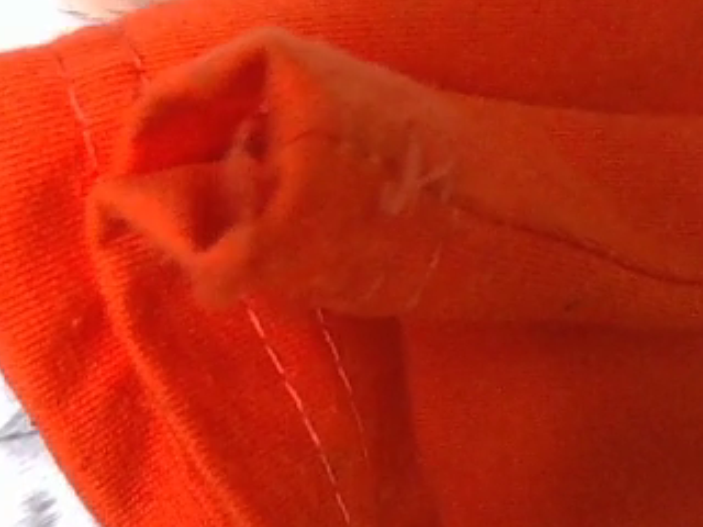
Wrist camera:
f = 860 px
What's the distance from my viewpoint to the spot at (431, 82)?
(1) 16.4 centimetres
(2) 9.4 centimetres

2

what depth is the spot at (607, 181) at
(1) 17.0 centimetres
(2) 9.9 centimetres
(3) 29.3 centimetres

2

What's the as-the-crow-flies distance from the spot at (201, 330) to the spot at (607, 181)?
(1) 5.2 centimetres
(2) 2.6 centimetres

1

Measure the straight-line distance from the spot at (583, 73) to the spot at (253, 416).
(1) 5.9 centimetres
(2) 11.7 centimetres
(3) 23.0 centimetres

1

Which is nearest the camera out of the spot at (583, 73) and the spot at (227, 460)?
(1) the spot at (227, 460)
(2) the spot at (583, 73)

1

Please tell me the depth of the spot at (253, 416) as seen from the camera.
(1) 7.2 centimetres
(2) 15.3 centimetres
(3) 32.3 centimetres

1

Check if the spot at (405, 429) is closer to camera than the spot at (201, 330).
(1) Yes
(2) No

2

